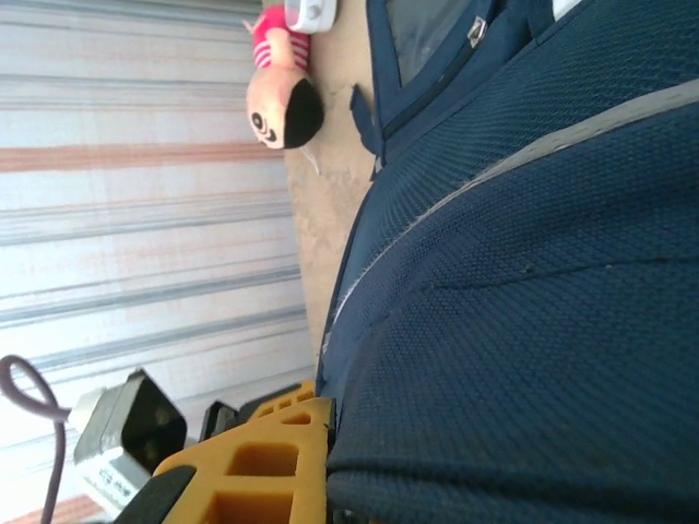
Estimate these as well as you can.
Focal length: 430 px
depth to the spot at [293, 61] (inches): 21.1
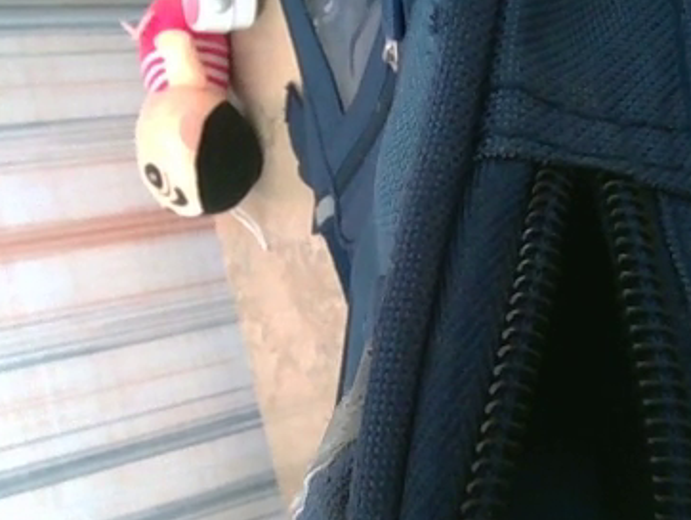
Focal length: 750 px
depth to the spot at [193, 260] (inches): 31.3
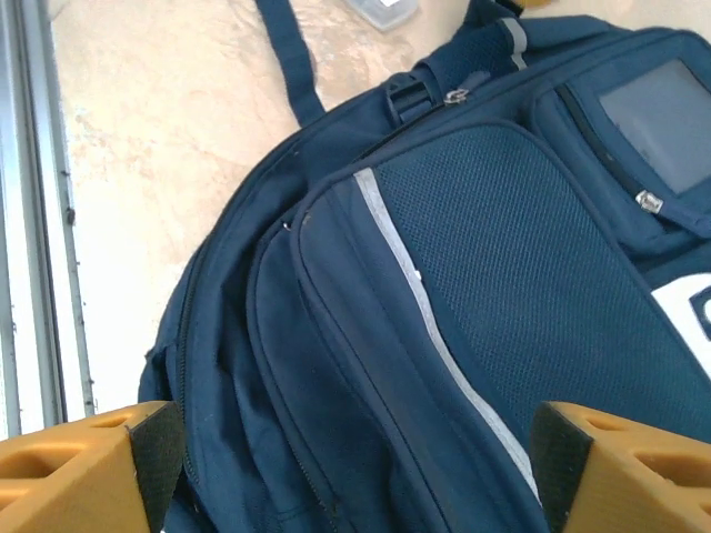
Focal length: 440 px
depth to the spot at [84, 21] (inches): 12.3
